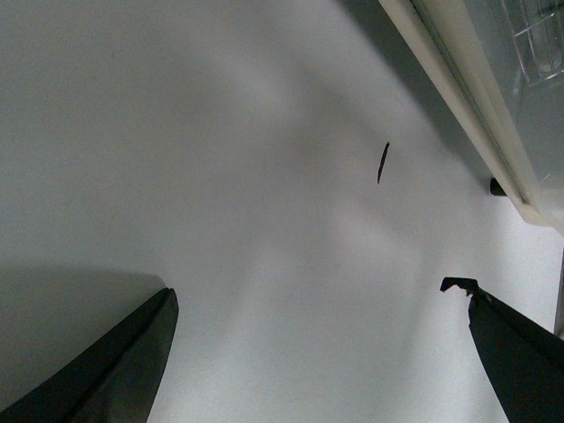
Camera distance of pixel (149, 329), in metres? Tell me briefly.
Pixel (149, 329) has a depth from the camera of 0.082 m.
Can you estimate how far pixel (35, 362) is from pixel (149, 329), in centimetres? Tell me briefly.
The segment joining pixel (149, 329) and pixel (35, 362) has a length of 2.5 cm.
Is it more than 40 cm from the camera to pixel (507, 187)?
No.
